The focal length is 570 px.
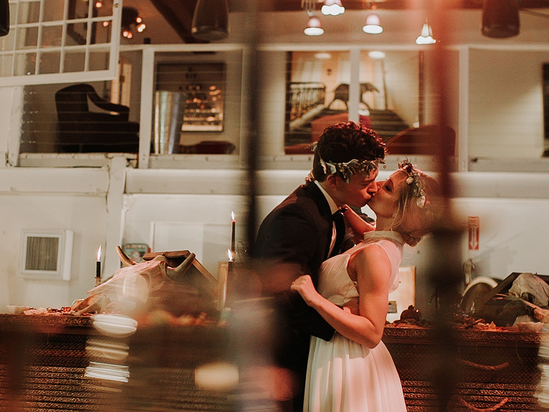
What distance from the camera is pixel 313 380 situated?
67.1 inches

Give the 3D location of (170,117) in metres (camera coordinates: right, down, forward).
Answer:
(-1.23, -1.05, 6.70)

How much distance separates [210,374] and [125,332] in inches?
41.5

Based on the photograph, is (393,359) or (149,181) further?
(149,181)

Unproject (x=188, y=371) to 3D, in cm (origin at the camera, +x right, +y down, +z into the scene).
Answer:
(-28, 54, 186)

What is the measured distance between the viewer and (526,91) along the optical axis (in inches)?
341

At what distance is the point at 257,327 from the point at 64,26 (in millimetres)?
5668

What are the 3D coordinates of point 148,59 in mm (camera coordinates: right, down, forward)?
(-1427, -1664, 6438)

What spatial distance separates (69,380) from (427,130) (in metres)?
2.22

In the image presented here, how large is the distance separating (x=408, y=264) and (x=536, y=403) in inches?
148

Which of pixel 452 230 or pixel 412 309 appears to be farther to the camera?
pixel 412 309

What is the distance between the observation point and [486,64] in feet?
27.2

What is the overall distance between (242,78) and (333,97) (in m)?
7.83

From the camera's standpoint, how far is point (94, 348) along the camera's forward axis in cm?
263

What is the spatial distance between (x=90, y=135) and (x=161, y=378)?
18.2 feet

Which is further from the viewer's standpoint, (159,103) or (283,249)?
(159,103)

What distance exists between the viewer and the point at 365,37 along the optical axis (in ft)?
28.1

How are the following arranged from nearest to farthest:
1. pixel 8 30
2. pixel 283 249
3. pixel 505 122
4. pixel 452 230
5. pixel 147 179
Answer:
pixel 452 230 → pixel 283 249 → pixel 8 30 → pixel 147 179 → pixel 505 122

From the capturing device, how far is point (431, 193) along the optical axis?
1.26 m

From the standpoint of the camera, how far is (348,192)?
168 cm

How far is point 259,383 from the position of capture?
0.92 meters

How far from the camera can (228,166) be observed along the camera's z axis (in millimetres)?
6022

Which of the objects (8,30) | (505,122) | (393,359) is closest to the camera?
(393,359)
